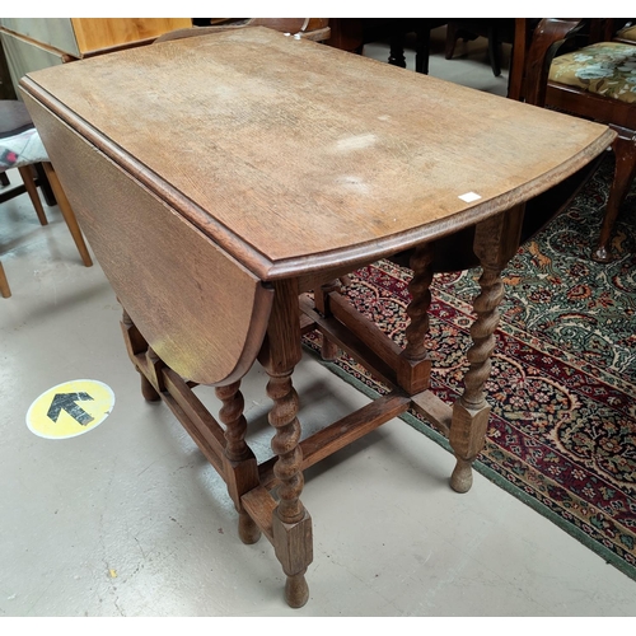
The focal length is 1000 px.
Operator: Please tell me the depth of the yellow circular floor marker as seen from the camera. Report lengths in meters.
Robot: approx. 2.25 m
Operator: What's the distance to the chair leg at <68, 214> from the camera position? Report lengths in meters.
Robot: approx. 2.70 m
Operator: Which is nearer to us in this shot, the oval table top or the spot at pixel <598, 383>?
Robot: the oval table top
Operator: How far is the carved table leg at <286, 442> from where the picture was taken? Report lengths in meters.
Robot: approx. 1.63 m
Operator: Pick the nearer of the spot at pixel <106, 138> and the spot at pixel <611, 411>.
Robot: the spot at pixel <106, 138>
